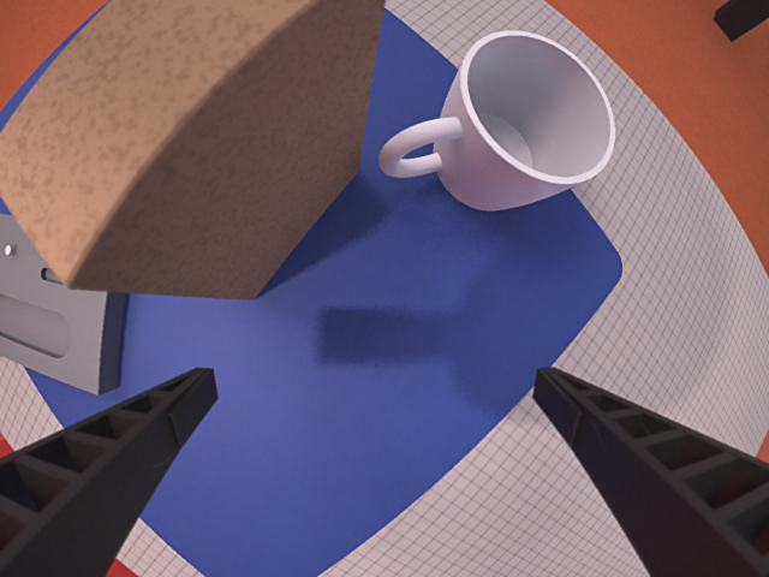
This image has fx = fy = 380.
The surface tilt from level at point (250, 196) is 90 deg.
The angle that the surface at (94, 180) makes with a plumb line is 90 deg.
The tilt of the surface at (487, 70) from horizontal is 87 deg.
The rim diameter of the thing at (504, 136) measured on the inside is 7.5 centimetres.
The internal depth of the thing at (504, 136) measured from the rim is 7.5 centimetres.
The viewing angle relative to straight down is 7 deg.
